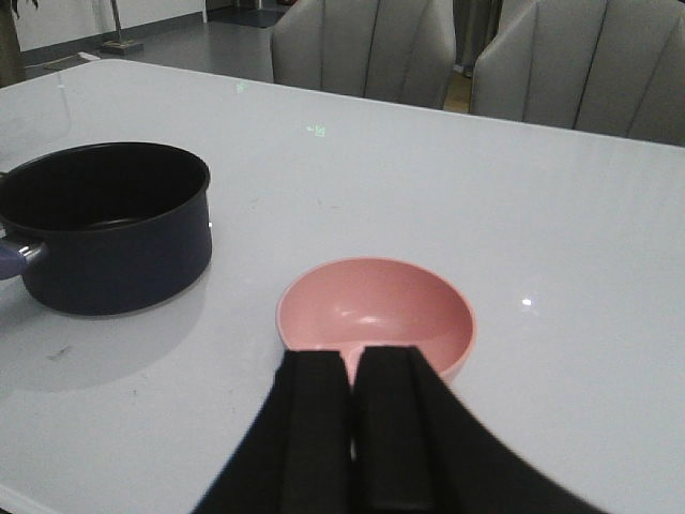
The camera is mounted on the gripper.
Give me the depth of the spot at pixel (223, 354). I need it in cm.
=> 39.8
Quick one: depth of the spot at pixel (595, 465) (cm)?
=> 33.0
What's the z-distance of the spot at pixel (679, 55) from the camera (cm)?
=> 105.2
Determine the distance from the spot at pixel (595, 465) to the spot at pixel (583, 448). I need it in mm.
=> 13
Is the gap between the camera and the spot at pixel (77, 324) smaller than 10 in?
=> nope
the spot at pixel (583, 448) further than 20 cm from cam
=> yep
